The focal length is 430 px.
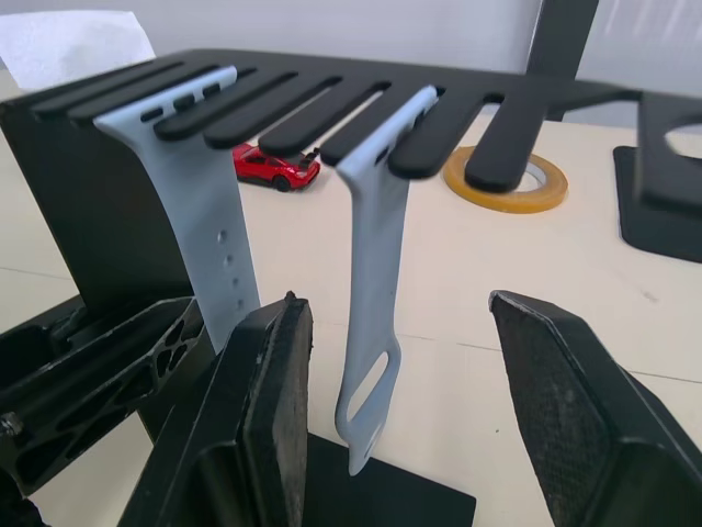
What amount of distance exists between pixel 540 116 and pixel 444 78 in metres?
0.02

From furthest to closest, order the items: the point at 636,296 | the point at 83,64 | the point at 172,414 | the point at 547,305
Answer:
the point at 83,64 > the point at 636,296 > the point at 547,305 > the point at 172,414

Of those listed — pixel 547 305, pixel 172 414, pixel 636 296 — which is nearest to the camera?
pixel 172 414

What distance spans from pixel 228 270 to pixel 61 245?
40 millimetres

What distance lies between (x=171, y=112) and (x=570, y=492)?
0.299ft

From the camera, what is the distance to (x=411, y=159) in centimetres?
6.4

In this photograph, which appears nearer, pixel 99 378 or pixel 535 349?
pixel 535 349

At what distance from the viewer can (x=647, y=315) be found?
10.85 inches

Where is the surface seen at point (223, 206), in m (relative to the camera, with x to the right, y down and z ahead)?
(-0.029, -0.012, 0.099)

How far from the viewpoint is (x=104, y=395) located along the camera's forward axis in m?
0.10

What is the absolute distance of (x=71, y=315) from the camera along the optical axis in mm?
114

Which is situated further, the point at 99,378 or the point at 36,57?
the point at 36,57

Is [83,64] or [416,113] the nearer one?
[416,113]

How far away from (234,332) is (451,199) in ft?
1.11

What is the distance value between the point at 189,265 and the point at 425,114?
0.06 metres

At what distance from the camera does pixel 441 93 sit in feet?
0.26

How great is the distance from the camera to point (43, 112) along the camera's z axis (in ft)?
0.25

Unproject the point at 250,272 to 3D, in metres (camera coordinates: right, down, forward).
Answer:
(-0.027, 0.003, 0.117)

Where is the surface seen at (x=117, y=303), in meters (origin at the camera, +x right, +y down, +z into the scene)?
(-0.064, 0.011, 0.118)

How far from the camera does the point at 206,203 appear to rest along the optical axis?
0.308ft

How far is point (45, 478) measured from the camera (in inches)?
3.71

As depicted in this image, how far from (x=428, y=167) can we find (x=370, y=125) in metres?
0.01

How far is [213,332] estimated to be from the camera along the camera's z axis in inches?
4.40
